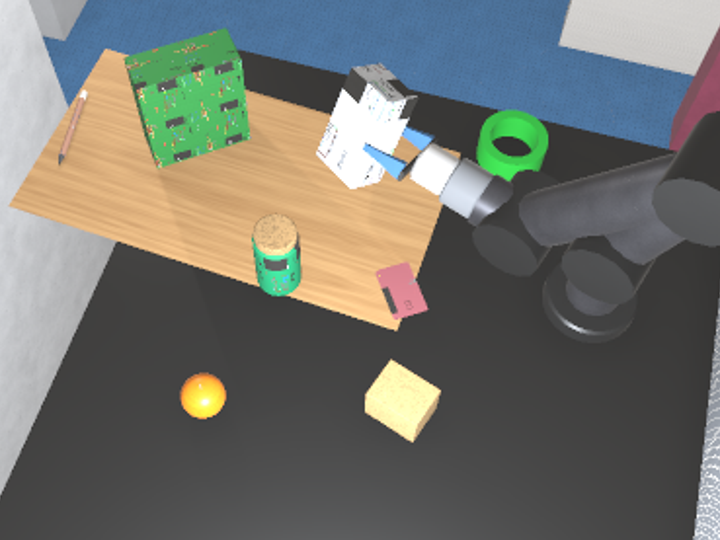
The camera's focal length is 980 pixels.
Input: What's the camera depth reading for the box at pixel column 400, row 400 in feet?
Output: Around 4.3 feet.
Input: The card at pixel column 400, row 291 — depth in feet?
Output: Around 4.8 feet.
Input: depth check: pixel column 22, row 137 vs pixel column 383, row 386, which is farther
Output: Pixel column 22, row 137.
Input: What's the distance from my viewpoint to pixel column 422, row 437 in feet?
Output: Around 4.4 feet.
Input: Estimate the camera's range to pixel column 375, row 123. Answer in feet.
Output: Around 4.6 feet.
